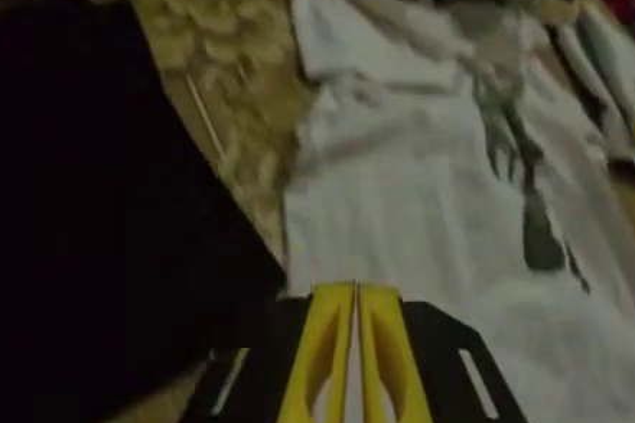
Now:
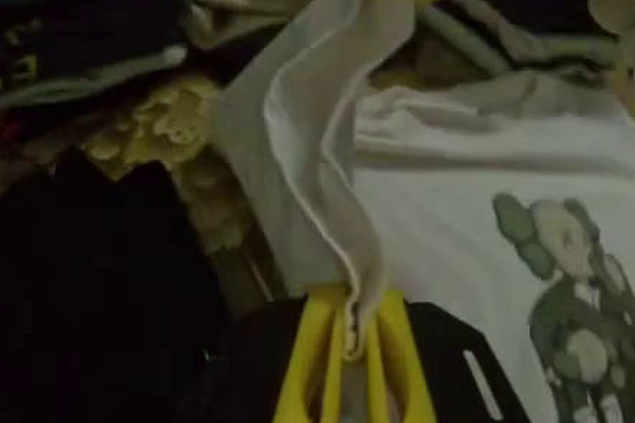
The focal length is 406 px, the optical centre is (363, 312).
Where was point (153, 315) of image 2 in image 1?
[103, 88]
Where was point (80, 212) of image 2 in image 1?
[60, 22]
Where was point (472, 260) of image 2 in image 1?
[360, 101]
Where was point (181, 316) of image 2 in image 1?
[124, 91]
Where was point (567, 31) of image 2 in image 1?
out of view
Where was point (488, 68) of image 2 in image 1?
out of view
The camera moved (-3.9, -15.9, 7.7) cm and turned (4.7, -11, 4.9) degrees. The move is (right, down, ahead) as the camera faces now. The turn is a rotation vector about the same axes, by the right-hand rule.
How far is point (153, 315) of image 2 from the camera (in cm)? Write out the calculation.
Match in image 1: (103, 88)
Lens distortion: too large to triangulate
Estimated depth ~ 26.8 cm
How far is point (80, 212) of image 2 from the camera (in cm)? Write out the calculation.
Match in image 1: (60, 22)
Lens distortion: too large to triangulate
Estimated depth ~ 27.2 cm
